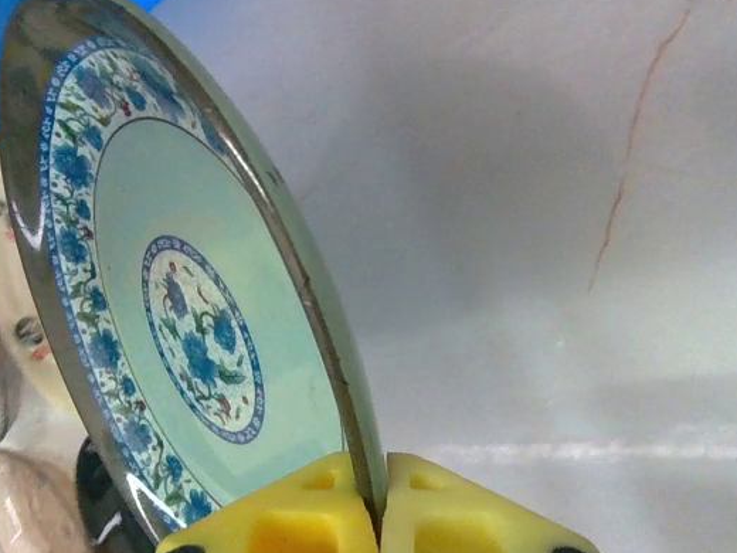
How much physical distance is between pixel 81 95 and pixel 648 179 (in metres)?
0.135

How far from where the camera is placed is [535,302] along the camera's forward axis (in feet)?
0.521

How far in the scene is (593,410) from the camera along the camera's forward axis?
0.157m

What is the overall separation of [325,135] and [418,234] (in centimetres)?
4.6

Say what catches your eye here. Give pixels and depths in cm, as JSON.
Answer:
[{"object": "blue-patterned plate", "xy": [187, 326], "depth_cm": 14.5}]

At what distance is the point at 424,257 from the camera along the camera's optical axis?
0.174 metres

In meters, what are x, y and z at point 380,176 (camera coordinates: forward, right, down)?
(0.175, 0.004, -0.031)

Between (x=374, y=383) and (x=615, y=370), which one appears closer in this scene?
(x=615, y=370)

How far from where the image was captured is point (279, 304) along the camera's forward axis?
0.379 ft

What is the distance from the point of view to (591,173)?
142 millimetres

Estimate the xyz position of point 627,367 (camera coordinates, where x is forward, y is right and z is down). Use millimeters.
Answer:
(149, 70, 25)

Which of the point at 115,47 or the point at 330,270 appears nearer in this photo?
the point at 115,47

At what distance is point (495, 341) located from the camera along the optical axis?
0.552 ft

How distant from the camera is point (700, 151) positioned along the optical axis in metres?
0.128

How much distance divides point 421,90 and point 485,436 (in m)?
0.109

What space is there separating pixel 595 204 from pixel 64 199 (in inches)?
5.64

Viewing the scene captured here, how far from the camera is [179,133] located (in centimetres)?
11.3
